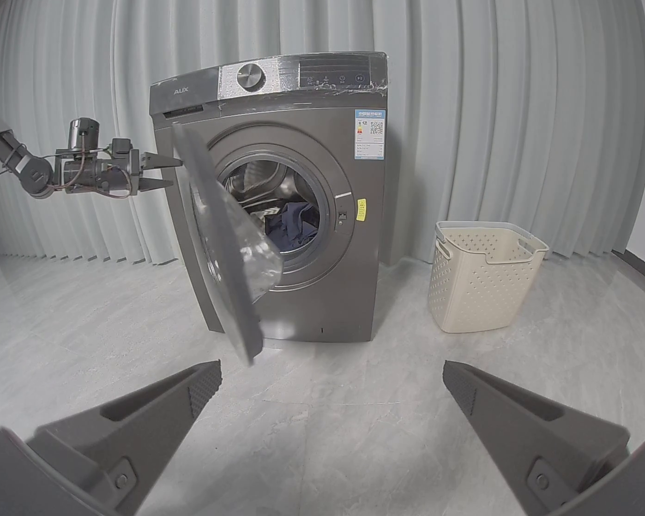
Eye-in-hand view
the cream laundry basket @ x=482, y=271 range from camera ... 26.0 in.
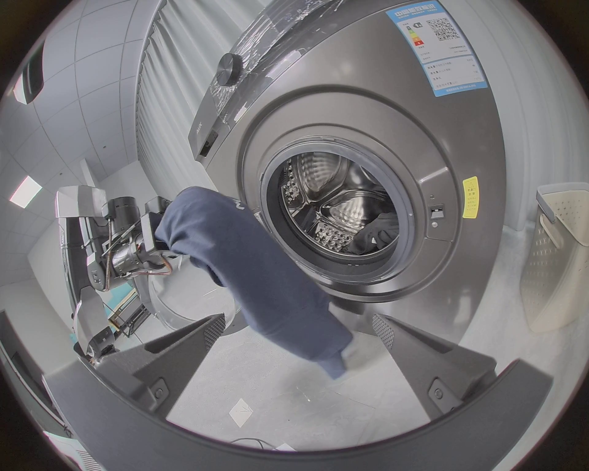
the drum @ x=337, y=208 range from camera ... 24.5 in.
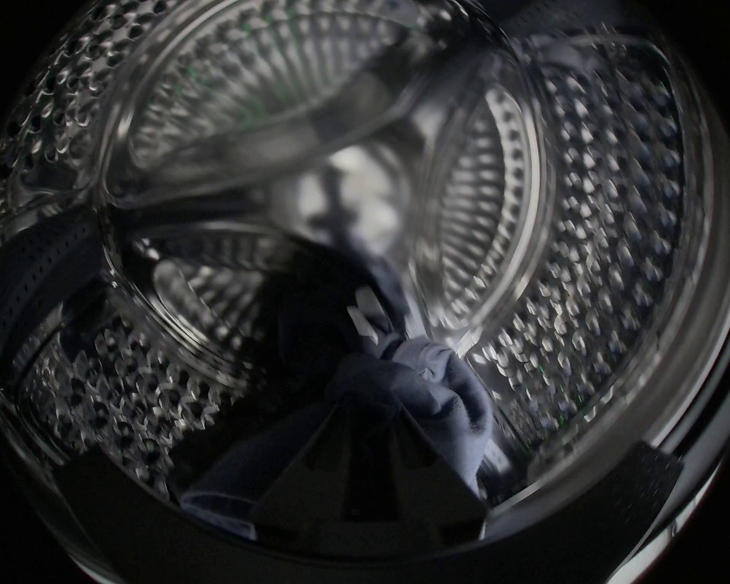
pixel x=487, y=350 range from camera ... 10.1 in.
